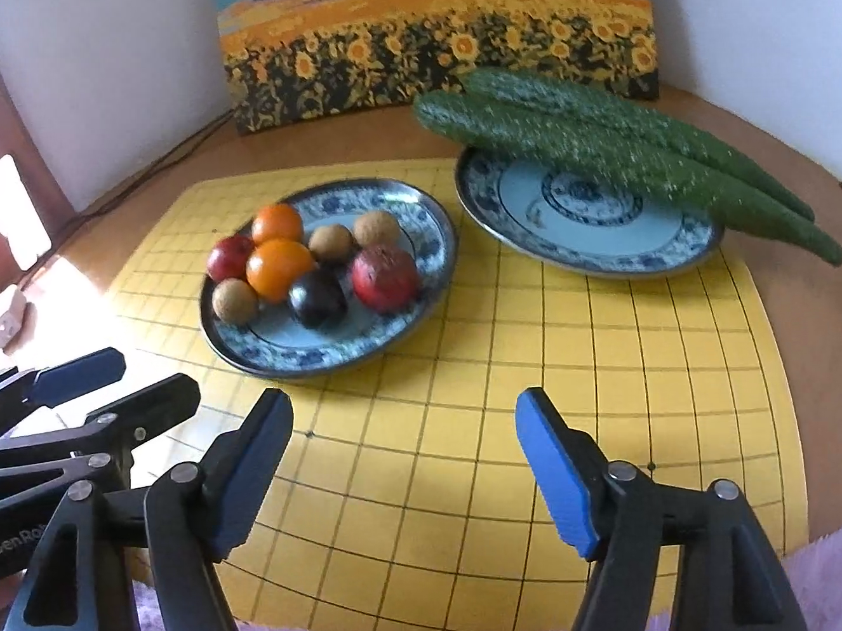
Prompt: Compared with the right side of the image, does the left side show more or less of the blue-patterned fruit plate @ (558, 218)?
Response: less

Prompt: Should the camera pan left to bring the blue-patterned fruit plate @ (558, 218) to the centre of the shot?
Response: no

